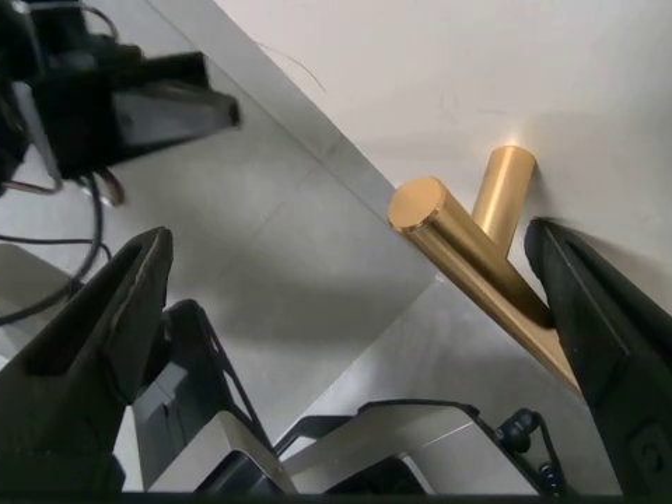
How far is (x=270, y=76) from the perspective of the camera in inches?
20.59

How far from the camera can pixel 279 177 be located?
628 millimetres

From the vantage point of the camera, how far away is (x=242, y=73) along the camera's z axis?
1.667 ft

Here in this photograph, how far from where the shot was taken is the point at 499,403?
2.505 feet

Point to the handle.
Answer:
[483, 252]

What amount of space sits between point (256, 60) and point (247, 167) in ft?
0.491

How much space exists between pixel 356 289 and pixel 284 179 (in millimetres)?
289

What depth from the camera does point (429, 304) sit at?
924mm

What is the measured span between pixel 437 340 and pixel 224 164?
0.524m

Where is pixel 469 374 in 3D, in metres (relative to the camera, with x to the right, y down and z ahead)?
(0.233, 0.215, 0.818)

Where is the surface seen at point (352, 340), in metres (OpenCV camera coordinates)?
(0.030, 0.177, 0.920)

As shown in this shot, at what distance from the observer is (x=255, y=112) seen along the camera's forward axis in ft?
1.792

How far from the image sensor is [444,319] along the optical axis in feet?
2.937

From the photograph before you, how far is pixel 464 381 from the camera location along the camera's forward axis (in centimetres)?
81.7

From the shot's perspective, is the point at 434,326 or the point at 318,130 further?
the point at 434,326

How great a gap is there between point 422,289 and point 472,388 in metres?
0.200
